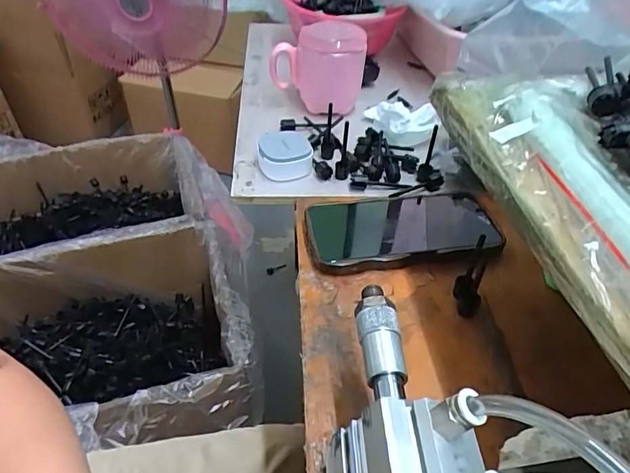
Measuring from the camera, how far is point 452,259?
0.383 metres

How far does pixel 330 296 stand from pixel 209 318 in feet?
1.937

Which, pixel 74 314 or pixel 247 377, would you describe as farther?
pixel 74 314

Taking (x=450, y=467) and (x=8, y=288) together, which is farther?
(x=8, y=288)

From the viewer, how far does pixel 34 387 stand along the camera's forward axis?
0.286 m

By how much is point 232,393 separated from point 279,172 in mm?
312

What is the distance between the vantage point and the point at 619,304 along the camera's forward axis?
0.183 meters

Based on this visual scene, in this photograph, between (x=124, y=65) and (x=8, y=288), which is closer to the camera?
(x=8, y=288)

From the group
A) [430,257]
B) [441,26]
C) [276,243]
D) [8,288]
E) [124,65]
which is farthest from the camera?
[276,243]

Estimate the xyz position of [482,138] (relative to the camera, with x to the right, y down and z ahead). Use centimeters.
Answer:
(10.3, -6.0, 28.2)

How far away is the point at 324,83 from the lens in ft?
1.759

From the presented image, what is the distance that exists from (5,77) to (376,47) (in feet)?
5.369

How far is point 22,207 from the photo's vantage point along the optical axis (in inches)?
39.87

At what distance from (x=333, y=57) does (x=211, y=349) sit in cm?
56.3

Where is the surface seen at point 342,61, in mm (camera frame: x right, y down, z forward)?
(31, -198, 519)

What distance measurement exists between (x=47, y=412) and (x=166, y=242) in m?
0.557

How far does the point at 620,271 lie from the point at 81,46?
43.47 inches

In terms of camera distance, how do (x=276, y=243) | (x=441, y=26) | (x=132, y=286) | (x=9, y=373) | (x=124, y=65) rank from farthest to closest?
1. (x=276, y=243)
2. (x=124, y=65)
3. (x=132, y=286)
4. (x=441, y=26)
5. (x=9, y=373)

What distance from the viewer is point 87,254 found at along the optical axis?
760 millimetres

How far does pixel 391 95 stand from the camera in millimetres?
628

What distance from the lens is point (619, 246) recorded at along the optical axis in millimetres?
195

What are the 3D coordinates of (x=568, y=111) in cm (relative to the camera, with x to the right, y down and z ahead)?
(15.7, -7.7, 28.3)

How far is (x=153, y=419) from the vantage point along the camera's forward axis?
1.856 feet
